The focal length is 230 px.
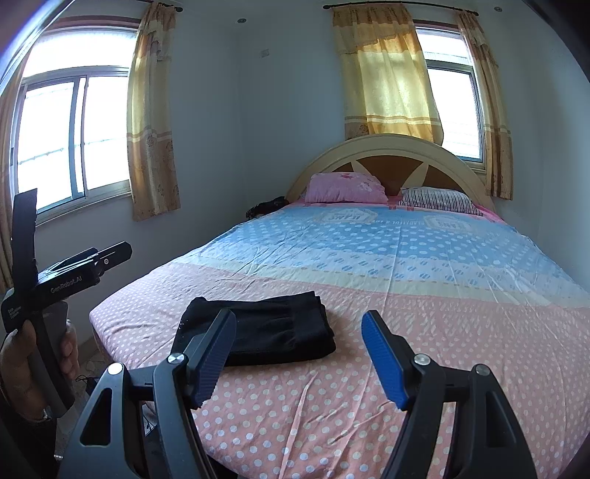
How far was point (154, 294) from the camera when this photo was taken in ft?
1.780

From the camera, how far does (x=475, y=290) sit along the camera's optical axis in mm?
440

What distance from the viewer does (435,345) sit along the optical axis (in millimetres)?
311

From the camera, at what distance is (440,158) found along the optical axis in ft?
4.718

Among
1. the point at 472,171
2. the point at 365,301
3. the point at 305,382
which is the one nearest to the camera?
the point at 305,382

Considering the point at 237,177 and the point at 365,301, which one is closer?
the point at 365,301

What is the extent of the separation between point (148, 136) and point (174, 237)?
2.532ft

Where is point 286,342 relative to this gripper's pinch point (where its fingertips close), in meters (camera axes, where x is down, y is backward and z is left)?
(0.105, -0.212, 0.019)

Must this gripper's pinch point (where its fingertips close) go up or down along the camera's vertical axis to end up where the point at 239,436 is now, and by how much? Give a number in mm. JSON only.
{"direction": "down", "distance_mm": 193}

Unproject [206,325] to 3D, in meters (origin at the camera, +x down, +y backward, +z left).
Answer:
(0.135, -0.391, 0.173)

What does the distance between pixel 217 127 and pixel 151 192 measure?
974 millimetres

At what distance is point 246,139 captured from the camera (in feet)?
6.930

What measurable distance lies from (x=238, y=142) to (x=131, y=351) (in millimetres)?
2187

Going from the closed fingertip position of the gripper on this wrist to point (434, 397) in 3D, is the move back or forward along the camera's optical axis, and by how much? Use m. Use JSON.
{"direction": "back", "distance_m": 0.078}

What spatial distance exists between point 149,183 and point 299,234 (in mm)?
1028

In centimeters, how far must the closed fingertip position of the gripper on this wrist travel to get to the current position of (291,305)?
30.2

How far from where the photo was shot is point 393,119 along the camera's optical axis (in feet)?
4.994

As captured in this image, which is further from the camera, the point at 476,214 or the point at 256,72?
the point at 256,72

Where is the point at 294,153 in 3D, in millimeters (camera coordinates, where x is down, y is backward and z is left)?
(-946, -1993, 32)

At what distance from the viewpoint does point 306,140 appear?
6.244 ft

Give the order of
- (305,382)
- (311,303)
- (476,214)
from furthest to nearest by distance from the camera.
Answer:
(476,214) > (311,303) > (305,382)

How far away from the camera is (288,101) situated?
181.3cm

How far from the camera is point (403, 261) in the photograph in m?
0.639

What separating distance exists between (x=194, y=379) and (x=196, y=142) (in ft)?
6.454

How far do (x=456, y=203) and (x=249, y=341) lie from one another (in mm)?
1554

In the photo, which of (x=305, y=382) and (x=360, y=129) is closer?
(x=305, y=382)

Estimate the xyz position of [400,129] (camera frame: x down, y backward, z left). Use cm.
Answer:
(-102.4, -153.2, -84.9)
